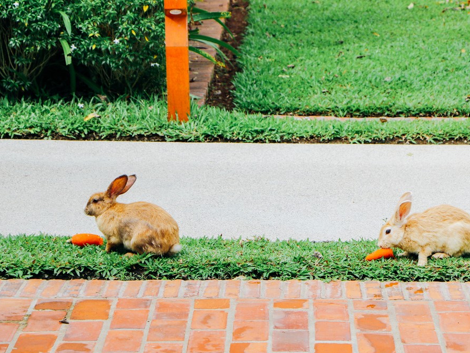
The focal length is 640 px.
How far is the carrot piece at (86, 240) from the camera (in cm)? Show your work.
Opposite edges: (69, 239), (103, 239)
Actual size ≈ 23.5 cm
Size in pixels = 103 - 69 = 34 px
Depth = focal length · actual size / size in pixels = 640 · 23.5 / 34 = 442.4 cm
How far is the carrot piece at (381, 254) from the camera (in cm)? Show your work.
Opposite edges: (365, 256), (393, 252)
Actual size ≈ 18.5 cm
Size in pixels = √((393 - 365)² + (256 - 252)²) = 28 px
Depth = focal length · actual size / size in pixels = 640 · 18.5 / 28 = 422.9 cm
